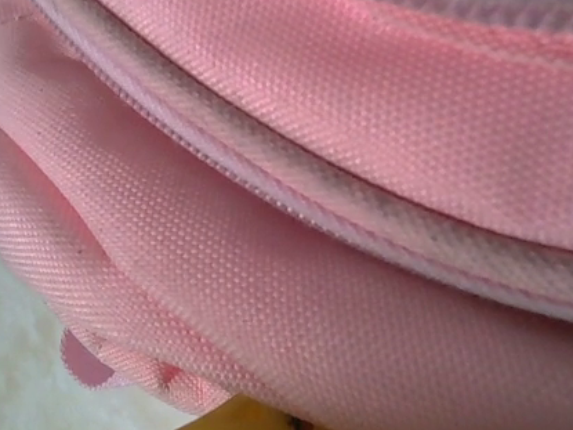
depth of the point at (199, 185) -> About 71 mm.
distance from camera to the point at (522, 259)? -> About 59 mm.
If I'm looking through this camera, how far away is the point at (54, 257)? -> Roughly 79 mm.
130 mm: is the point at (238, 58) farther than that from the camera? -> no
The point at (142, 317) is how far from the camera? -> 75 mm from the camera.
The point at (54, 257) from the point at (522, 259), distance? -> Around 63 mm.
